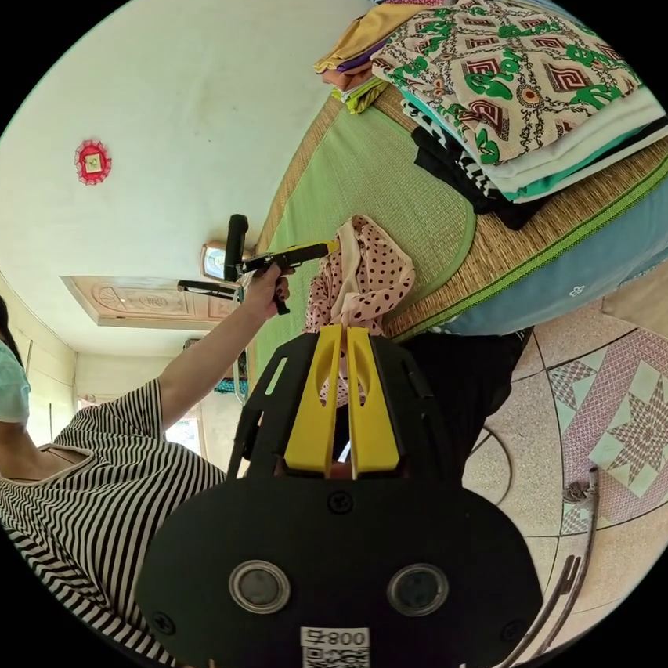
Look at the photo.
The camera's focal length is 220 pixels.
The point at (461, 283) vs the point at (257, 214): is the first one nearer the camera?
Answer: Yep.
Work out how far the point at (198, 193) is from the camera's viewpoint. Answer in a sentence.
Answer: The depth of the point at (198, 193) is 27.8 in.
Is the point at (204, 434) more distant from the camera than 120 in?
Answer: Nope.
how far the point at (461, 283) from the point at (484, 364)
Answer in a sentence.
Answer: The segment joining the point at (461, 283) and the point at (484, 364) has a length of 5.5 in.
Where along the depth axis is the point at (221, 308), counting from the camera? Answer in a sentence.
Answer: The distance from the camera to the point at (221, 308) is 67.0 in.
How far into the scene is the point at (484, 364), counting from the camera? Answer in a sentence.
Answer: Relative to the camera, the point at (484, 364) sits at a depth of 10.2 in.
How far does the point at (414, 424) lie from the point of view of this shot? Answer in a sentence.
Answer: In this image, the depth of the point at (414, 424) is roughly 2.7 in.
